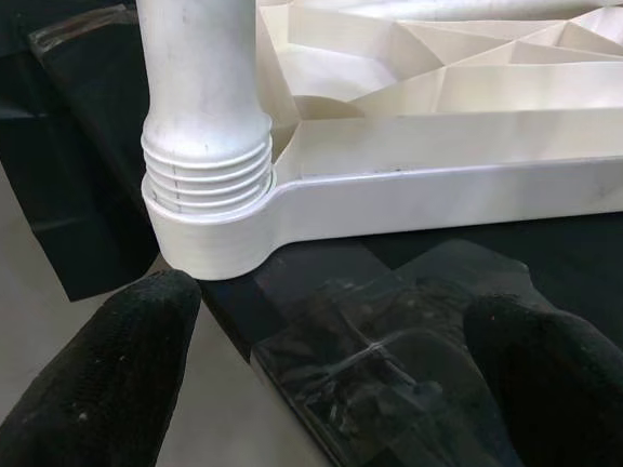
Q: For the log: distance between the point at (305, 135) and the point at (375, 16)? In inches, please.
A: 9.8
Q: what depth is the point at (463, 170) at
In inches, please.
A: 8.1
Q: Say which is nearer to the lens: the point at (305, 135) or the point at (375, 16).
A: point at (305, 135)
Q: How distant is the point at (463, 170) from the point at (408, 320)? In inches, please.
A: 3.0
